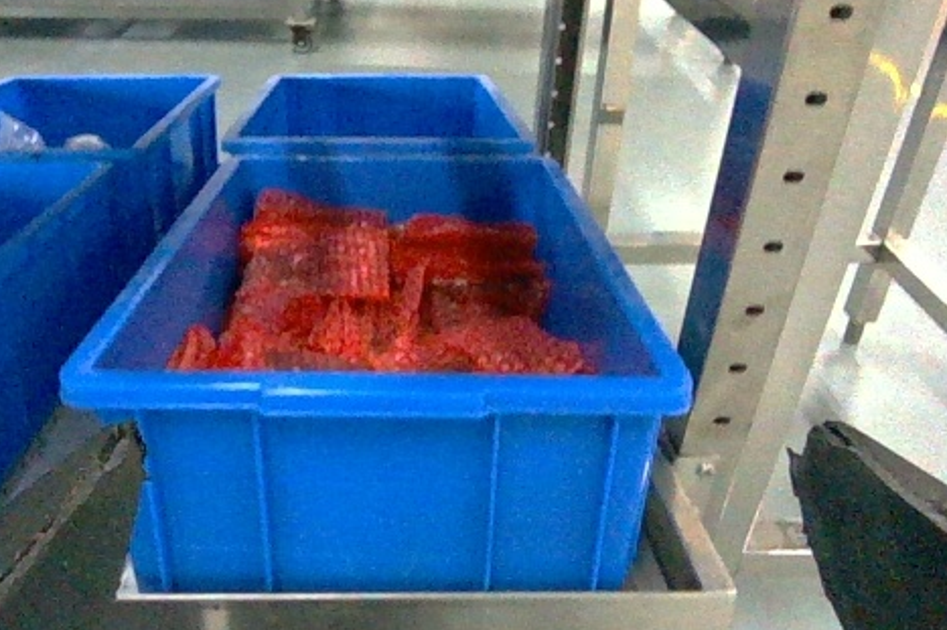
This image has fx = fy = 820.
The large bright-blue plastic bin at (293, 483), left of the hand or right of it?
(a) right (b) left
Answer: b
Tell me whether the jaws would still fall short of the large bright-blue plastic bin at (293, 483) once pushed 15 in along their axis.
(a) No (b) Yes
Answer: a
What is the vertical displacement of the large bright-blue plastic bin at (293, 483) from the gripper axis in the gripper's frame?
(a) down 10.8 in (b) up 10.8 in
Answer: a
